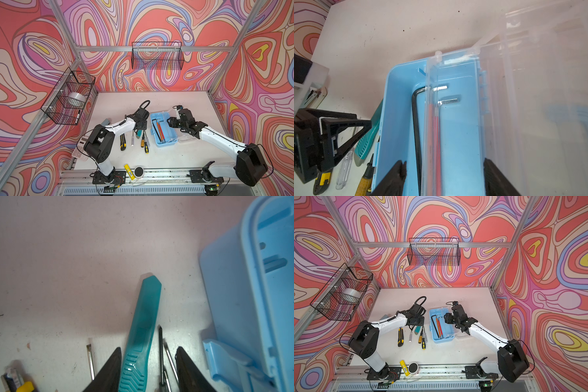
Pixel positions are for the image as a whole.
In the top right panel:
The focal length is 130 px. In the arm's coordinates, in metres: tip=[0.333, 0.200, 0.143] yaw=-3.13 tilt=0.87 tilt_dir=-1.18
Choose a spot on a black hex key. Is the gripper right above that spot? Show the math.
Black hex key: at (416, 129)
Spot straight below the gripper: (472, 151)
Offset right in the image: about -0.104 m
Offset up in the image: about 0.033 m
Image right, in the arm's axes = (cos(yaw), sin(yaw)) = (cos(-3.13), sin(-3.13)) = (-1.000, -0.012)
Image up, in the arm's axes = (-sin(yaw), cos(yaw)) = (0.012, -1.000)
Move = offset right * image right + offset up * image up = -0.104 * (-1.000, -0.012) + 0.033 * (0.012, -1.000) = (0.104, -0.032) m
Target = tip + move = (0.333, 0.200) + (0.104, -0.032) = (0.437, 0.168) m
Distance to move = sqrt(0.104^2 + (-0.032)^2) = 0.109 m
Lined up (within 0.02 m)? 0.109 >= 0.02, so no
